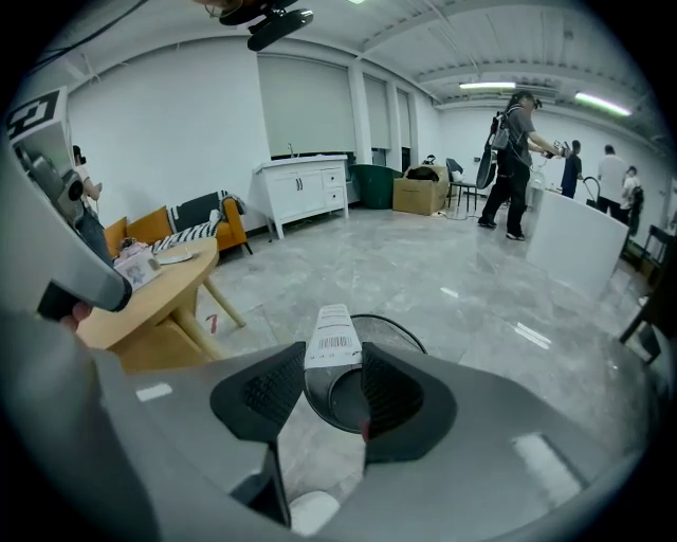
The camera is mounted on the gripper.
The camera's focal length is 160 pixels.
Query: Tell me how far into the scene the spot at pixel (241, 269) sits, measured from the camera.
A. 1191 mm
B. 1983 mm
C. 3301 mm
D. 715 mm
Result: A
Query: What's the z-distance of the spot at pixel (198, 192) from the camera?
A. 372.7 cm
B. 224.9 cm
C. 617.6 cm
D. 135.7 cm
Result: D
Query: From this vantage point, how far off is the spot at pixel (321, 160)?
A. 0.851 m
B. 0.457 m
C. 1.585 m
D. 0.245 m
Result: C
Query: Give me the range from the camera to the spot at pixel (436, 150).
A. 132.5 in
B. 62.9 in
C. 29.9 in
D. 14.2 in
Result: A
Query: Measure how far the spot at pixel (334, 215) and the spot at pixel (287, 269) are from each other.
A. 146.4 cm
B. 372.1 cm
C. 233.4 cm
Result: A
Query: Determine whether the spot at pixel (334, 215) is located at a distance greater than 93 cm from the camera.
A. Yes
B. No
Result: A
